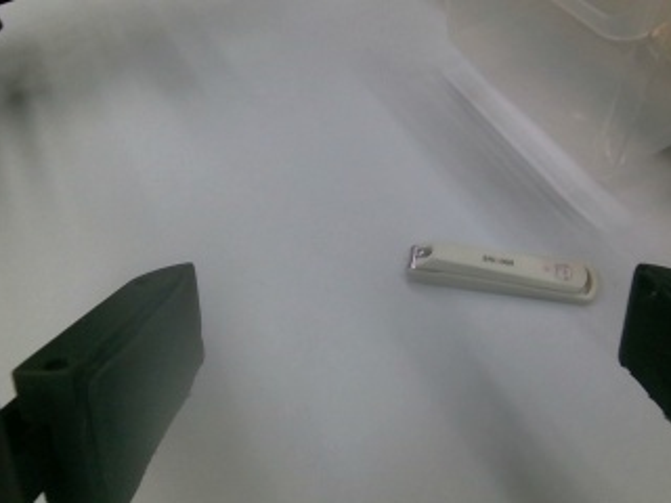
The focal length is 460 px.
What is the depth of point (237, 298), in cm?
19.5
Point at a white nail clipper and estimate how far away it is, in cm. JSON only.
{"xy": [447, 265], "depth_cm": 17.6}
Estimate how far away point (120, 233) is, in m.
0.22
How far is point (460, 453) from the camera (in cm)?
15.1
